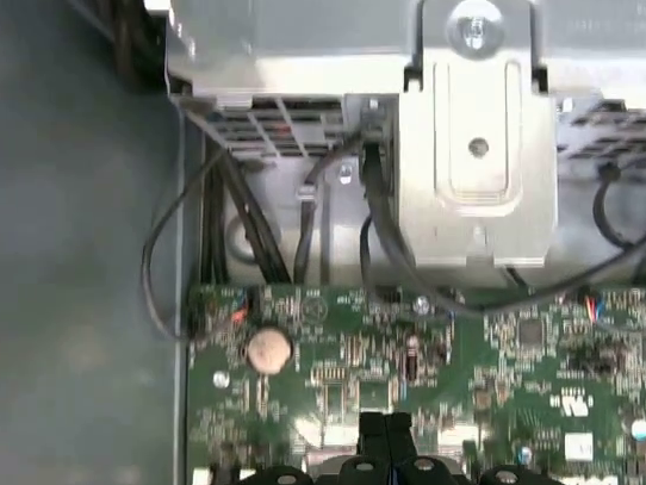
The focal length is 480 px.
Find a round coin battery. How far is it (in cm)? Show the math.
Position in the image: (267, 348)
Opposite edges: (268, 328), (268, 374)
Apparent size = 374 - 328 = 46 px
True size ≈ 2.1 cm
Distance = focal length · true size / apparent size = 480 · 2.1 / 46 = 21.9 cm
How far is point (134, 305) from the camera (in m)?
0.176
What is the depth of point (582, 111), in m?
0.162
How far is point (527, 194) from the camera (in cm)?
14.3
